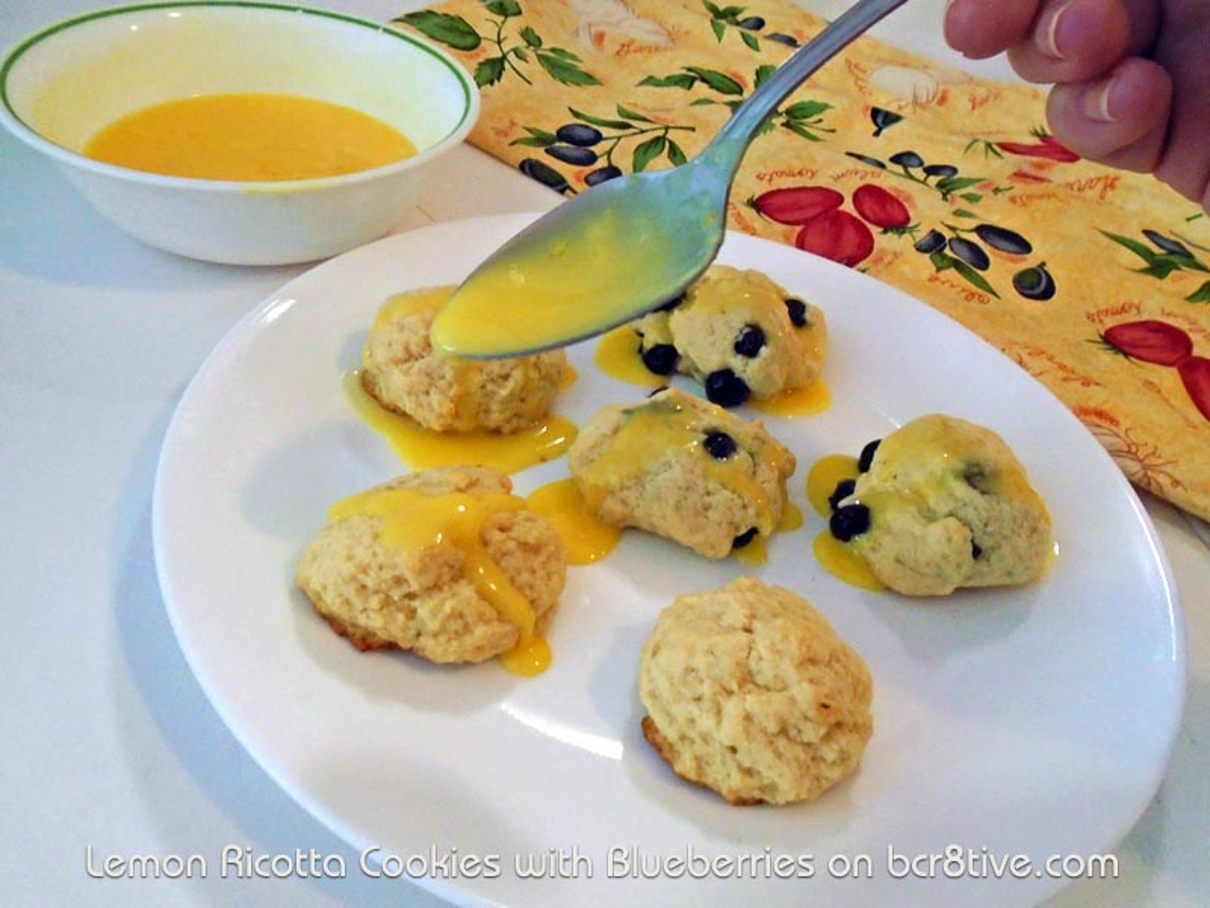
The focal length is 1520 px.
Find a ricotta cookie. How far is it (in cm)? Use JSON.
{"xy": [437, 566], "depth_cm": 36.0}
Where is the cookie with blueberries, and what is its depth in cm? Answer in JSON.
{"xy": [682, 472], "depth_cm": 40.2}
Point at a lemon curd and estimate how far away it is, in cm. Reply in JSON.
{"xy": [250, 139], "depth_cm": 49.4}
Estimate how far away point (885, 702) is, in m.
0.369
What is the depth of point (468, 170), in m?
0.542
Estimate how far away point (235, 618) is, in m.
0.350
